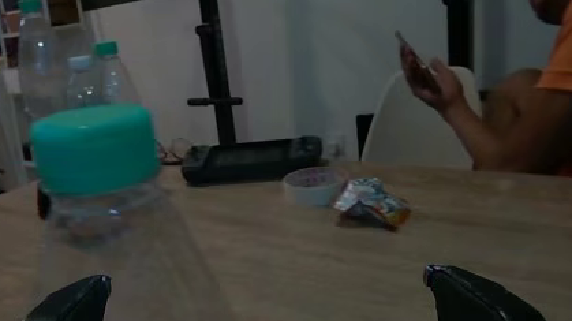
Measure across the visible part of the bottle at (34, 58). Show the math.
Real size: about 4.7 cm
Edges: (20, 61), (56, 54)
Apparent size = sqrt((56 - 20)^2 + (61 - 54)^2) = 37 px
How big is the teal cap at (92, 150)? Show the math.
Real size: about 2.8 cm
Edges: (34, 160), (153, 140)
Apparent size = sqrt((153 - 34)^2 + (160 - 140)^2) = 121 px
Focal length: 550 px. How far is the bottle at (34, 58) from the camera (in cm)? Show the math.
Depth = focal length * real size / apparent size = 550 * 4.7 / 37 = 69.9 cm
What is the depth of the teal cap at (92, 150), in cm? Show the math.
Depth = focal length * real size / apparent size = 550 * 2.8 / 121 = 12.7 cm
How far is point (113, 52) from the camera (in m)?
0.62
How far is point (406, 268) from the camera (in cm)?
42.0
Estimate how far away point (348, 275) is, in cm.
42.1
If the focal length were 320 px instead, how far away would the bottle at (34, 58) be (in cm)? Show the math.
Depth = focal length * real size / apparent size = 320 * 4.7 / 37 = 40.6 cm
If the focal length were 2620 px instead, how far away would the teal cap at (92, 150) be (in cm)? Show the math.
Depth = focal length * real size / apparent size = 2620 * 2.8 / 121 = 60.6 cm
